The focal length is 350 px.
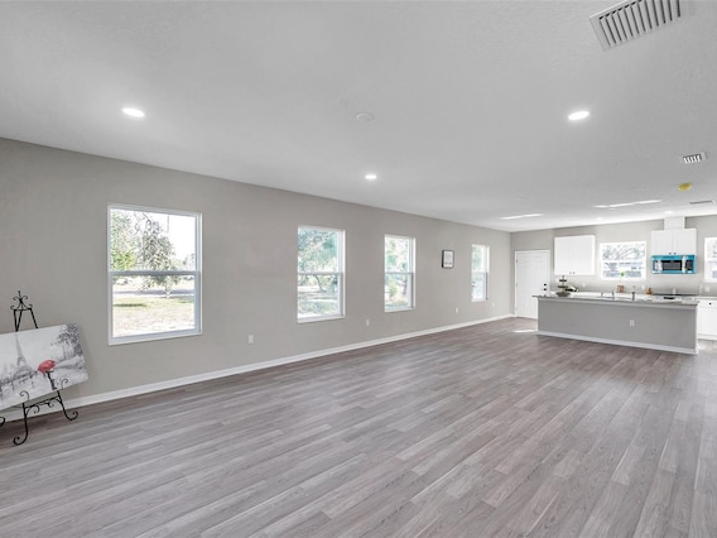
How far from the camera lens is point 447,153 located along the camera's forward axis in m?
3.75

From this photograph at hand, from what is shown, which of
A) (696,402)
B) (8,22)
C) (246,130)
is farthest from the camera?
(696,402)

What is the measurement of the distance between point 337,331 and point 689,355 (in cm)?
608

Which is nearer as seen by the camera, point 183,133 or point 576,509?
point 576,509

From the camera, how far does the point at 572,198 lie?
5.87m

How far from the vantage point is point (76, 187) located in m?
3.88

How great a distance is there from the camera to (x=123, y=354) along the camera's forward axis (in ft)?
13.5

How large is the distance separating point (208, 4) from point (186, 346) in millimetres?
3970

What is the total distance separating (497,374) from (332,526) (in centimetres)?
356

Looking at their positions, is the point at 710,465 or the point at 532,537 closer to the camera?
the point at 532,537

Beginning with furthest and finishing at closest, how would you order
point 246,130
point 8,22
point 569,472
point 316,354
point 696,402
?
1. point 316,354
2. point 696,402
3. point 246,130
4. point 569,472
5. point 8,22

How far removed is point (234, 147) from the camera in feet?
12.0

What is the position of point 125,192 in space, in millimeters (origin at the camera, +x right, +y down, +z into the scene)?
(-2718, -895, 4178)

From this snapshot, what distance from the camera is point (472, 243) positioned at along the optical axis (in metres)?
9.43

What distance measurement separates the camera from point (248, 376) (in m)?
4.86

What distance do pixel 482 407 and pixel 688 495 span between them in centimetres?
170

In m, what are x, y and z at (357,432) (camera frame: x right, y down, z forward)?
(0.00, 1.48, 3.18)

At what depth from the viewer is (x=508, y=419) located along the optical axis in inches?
134

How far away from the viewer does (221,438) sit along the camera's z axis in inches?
122

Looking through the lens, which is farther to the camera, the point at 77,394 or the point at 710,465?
the point at 77,394

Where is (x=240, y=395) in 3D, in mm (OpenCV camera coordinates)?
(-1369, 1474, 4124)

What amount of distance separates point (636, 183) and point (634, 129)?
7.65 feet

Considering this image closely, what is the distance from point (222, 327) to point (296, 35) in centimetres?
396
